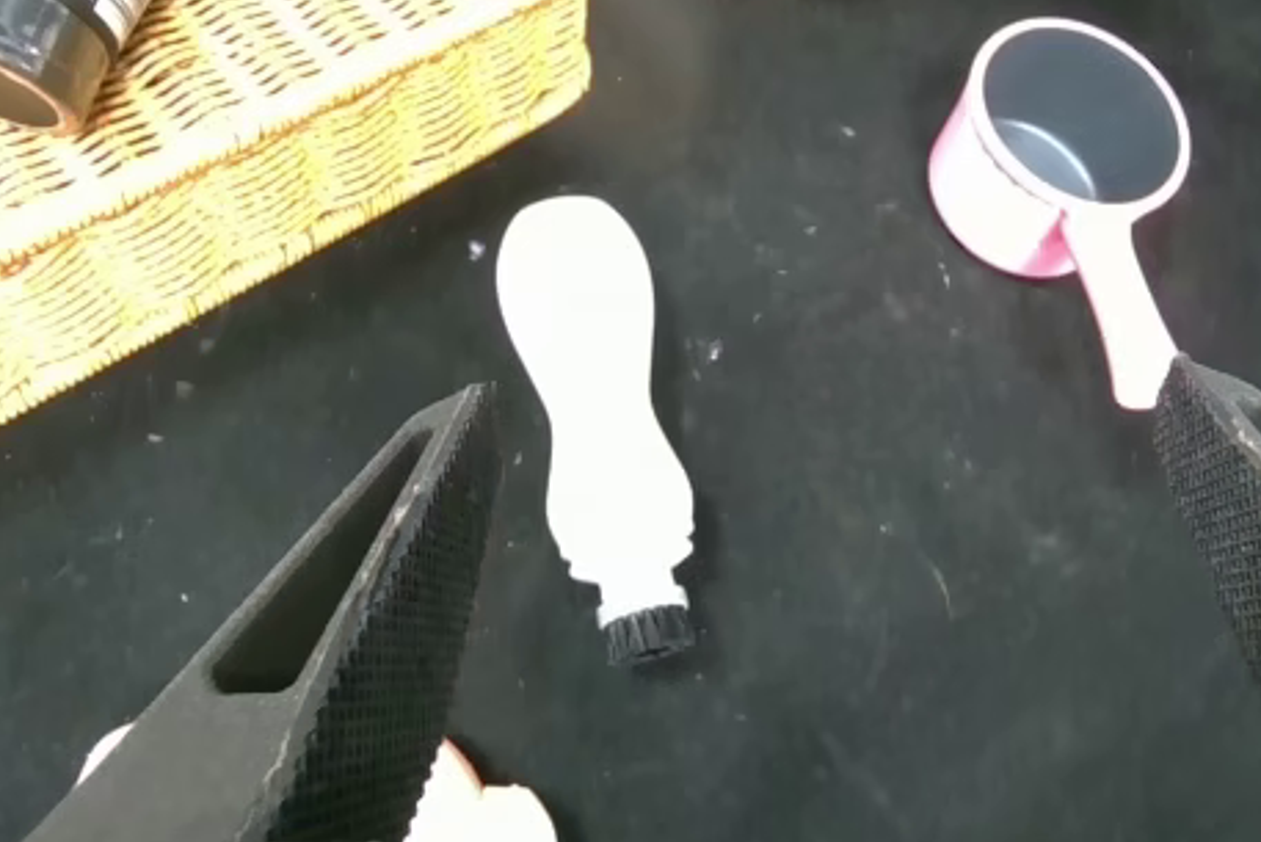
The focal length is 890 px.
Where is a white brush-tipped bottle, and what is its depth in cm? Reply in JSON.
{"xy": [572, 266], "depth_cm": 28.3}
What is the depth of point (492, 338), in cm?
30.4
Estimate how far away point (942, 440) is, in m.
0.32
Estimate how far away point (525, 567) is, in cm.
27.9
